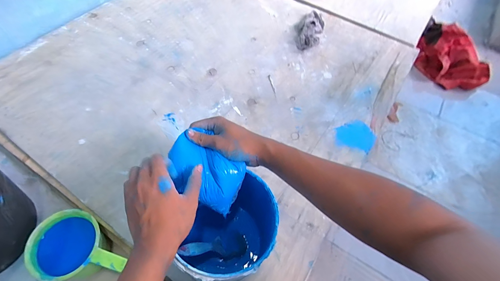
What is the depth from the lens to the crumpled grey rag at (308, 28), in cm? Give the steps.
Edge pixels: (316, 11), (301, 50)
Physical size across the view ≈ 15.1 cm
Size in the image = √((316 − 301)² + (50 − 11)²) = 42 px
Focal length ≈ 250 px
Distance = focal length × physical size ÷ size in the image = 250 × 15.1 ÷ 42 = 89.9 cm
